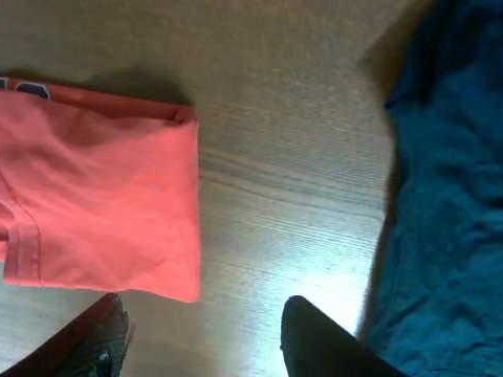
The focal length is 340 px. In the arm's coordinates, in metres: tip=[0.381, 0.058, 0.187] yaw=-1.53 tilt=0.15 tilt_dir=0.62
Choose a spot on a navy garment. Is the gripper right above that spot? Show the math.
Navy garment: at (455, 326)
Going straight down, the gripper lands at: (223, 158)
Offset right in the picture ~ 0.197 m
Offset up in the picture ~ -0.132 m
Picture right, in the arm's axes = (cos(yaw), sin(yaw)) = (cos(-1.53), sin(-1.53)) = (0.041, -0.999)
Picture up, in the arm's axes = (-sin(yaw), cos(yaw)) = (0.999, 0.041)
Move = offset right * picture right + offset up * picture up = 0.197 * (0.041, -0.999) + (-0.132) * (0.999, 0.041) = (-0.124, -0.202) m
Goal = tip + move = (0.381, 0.058) + (-0.124, -0.202) = (0.257, -0.144) m
Length of the move = sqrt((-0.124)**2 + (-0.202)**2) = 0.237 m
Lined up (within 0.02 m)? 0.237 >= 0.02, so no
